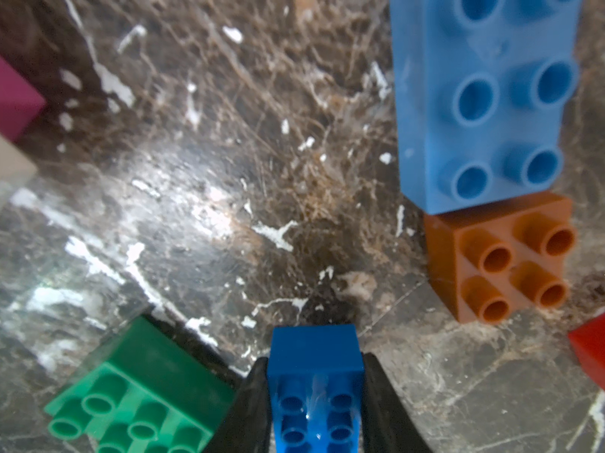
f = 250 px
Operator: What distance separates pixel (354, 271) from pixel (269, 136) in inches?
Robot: 2.0
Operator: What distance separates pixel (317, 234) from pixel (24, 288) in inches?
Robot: 4.0
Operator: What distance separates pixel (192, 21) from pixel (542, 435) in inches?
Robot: 9.2
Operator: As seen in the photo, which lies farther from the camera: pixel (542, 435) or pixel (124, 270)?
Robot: pixel (542, 435)
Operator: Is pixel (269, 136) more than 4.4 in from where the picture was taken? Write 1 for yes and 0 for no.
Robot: 0
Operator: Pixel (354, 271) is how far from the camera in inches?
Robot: 3.6
